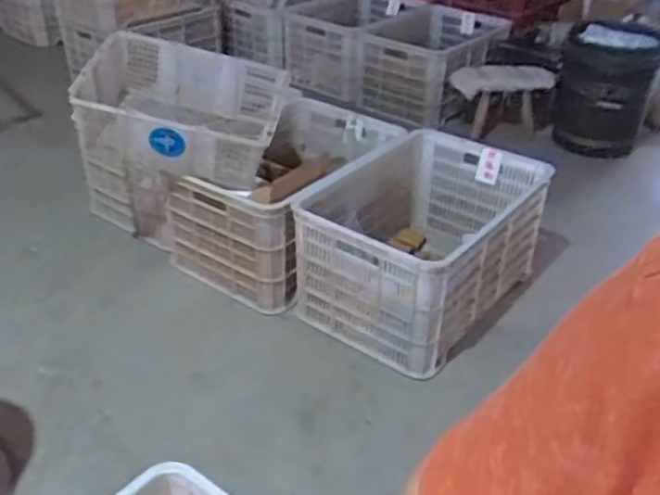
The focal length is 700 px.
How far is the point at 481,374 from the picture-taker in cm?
164.1

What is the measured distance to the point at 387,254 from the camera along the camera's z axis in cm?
153.2

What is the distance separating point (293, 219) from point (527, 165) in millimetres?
686

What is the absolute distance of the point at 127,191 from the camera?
2.15 meters

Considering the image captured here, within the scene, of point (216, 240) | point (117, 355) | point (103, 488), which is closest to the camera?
point (103, 488)

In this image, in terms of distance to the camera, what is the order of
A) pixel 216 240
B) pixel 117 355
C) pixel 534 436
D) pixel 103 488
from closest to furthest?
1. pixel 534 436
2. pixel 103 488
3. pixel 117 355
4. pixel 216 240

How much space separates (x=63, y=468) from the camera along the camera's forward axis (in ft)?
4.54

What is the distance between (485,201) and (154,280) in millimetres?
976

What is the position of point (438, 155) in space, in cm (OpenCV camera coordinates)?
(32.5, -27.5, 210.1)

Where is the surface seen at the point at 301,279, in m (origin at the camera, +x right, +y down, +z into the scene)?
(-0.071, 0.080, 1.765)

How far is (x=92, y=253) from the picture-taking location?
2.07m

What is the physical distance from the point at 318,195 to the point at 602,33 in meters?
1.55

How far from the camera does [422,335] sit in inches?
62.31

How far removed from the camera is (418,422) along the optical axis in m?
1.54

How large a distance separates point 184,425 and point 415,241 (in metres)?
0.98

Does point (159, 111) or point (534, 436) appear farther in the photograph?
point (159, 111)

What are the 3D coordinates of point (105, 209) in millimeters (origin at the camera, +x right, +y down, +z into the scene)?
(-698, -117, 2186)

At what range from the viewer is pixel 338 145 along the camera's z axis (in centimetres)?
216.9

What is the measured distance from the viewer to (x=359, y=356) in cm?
171.1

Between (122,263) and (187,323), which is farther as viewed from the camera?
(122,263)

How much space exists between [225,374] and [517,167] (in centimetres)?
97.3

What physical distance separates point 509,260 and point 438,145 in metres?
0.44

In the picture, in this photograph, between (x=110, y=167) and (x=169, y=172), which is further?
(x=110, y=167)
